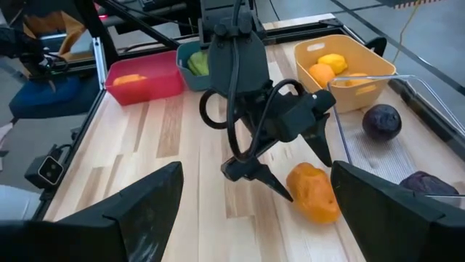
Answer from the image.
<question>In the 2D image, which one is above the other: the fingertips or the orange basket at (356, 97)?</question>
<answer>The orange basket at (356, 97)</answer>
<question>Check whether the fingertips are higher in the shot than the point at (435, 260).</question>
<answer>Yes</answer>
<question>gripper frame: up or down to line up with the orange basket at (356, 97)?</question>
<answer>Down</answer>
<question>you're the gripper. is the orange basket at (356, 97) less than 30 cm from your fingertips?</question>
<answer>No</answer>
